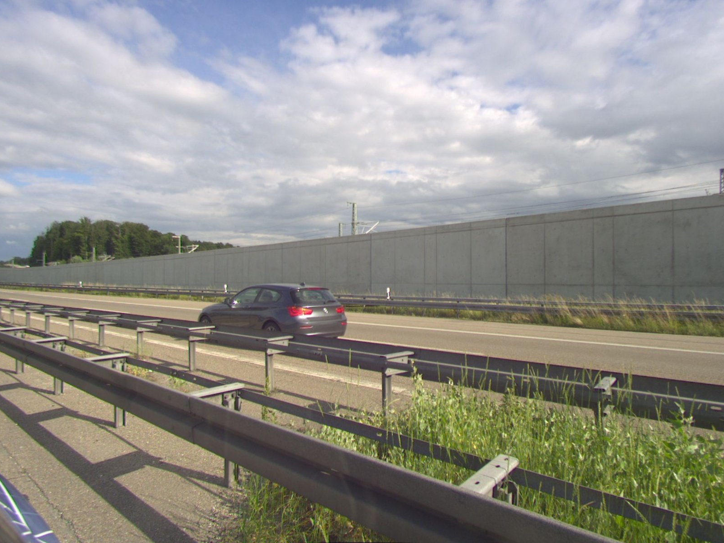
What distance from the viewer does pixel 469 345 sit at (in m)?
11.0

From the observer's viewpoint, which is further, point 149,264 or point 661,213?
point 149,264

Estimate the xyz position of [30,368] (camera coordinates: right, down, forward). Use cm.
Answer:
(-558, 159, 765)

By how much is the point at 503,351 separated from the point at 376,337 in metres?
4.13

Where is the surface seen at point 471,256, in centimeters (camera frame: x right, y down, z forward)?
(649, -88, 2680)

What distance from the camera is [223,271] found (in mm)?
43971

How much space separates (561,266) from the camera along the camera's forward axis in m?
23.3

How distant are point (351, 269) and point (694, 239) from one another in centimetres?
2046

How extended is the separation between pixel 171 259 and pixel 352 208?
23941mm

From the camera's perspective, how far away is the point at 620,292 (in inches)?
847

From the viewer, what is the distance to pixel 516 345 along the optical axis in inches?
441

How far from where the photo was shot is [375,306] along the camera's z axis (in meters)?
7.73

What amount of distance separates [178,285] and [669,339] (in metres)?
46.3

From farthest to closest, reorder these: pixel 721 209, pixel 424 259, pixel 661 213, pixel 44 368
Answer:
1. pixel 424 259
2. pixel 661 213
3. pixel 721 209
4. pixel 44 368

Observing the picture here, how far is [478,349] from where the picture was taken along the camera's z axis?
1029cm

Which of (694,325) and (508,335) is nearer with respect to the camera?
(508,335)

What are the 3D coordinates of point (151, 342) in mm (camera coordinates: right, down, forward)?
(-5193, 1700, 11175)

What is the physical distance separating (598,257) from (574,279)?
61.0 inches

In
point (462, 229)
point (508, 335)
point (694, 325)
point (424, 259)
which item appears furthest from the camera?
point (424, 259)

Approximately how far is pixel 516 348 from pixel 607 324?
784cm

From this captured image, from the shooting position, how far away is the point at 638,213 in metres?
21.1

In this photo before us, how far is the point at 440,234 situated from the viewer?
28.2 metres

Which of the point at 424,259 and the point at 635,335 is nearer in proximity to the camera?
the point at 635,335
